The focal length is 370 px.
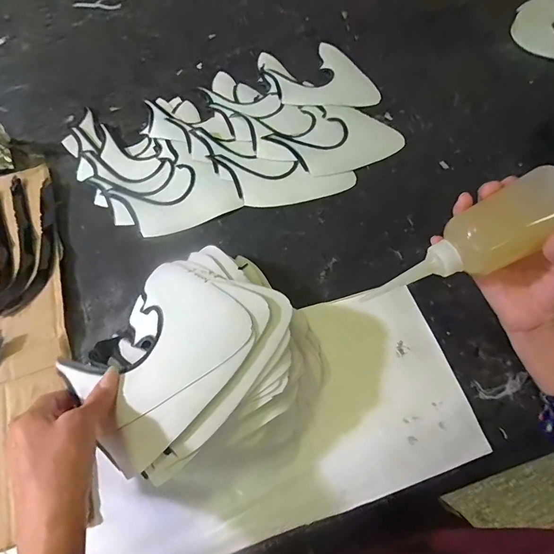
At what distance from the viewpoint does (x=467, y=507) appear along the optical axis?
40.33 inches

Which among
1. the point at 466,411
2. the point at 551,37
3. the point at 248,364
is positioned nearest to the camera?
the point at 248,364

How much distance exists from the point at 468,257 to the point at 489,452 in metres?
0.213

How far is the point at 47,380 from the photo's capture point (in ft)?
1.372

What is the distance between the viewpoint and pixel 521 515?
98.7cm

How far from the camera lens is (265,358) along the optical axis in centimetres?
34.1

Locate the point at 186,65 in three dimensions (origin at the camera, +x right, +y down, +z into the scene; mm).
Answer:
(-171, -398, 705)

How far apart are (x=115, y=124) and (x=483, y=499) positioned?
4.174ft

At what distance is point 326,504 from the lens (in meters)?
0.358

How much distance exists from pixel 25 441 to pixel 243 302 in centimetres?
19.7

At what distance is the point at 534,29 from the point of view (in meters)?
0.764

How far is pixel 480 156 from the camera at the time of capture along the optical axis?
0.573 metres

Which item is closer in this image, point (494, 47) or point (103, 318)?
point (103, 318)

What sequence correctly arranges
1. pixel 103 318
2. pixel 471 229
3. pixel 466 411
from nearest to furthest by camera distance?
pixel 471 229, pixel 466 411, pixel 103 318

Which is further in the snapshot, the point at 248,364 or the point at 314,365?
the point at 314,365

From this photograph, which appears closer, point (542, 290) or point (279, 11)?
point (542, 290)

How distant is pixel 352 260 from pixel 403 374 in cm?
15.3

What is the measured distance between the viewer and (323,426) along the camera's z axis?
0.394 metres

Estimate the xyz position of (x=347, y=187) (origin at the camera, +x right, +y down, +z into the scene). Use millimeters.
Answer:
(104, -132, 551)

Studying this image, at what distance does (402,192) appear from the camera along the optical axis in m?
0.532

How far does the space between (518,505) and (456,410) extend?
895 millimetres

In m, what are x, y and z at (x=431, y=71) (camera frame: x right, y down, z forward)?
(0.274, -0.364, 0.661)

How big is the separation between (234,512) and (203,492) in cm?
3.5
